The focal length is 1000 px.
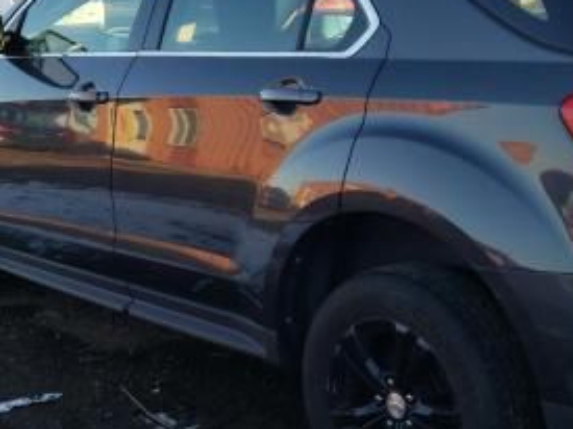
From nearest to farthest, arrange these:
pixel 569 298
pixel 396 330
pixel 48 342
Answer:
pixel 569 298, pixel 396 330, pixel 48 342

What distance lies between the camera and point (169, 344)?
437 centimetres

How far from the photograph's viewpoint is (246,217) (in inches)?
125

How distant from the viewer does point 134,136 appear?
11.8 feet

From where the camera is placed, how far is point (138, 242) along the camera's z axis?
3.64 metres

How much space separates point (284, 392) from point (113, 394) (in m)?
0.65

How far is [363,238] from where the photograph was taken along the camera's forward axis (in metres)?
3.03

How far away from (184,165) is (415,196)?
1033 millimetres

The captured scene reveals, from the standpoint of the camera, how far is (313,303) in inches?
125

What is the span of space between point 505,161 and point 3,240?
8.71ft

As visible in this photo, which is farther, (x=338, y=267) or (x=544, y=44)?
(x=338, y=267)

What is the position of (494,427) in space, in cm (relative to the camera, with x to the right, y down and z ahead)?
(53, 55, 252)

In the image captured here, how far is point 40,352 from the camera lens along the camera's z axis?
4.36 metres

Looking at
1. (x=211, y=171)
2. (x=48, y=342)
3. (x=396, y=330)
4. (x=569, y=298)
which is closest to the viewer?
(x=569, y=298)

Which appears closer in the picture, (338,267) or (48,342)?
(338,267)

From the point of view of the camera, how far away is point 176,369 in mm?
4109

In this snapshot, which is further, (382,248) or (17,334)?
(17,334)

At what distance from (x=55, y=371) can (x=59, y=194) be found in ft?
2.39

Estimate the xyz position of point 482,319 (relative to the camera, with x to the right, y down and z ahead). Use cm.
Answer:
(51, 28, 257)

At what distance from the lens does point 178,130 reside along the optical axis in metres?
3.40

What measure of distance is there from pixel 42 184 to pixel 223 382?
3.51 ft

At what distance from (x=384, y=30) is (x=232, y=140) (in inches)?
25.7

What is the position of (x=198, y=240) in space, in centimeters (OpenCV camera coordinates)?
(-29, 9, 338)
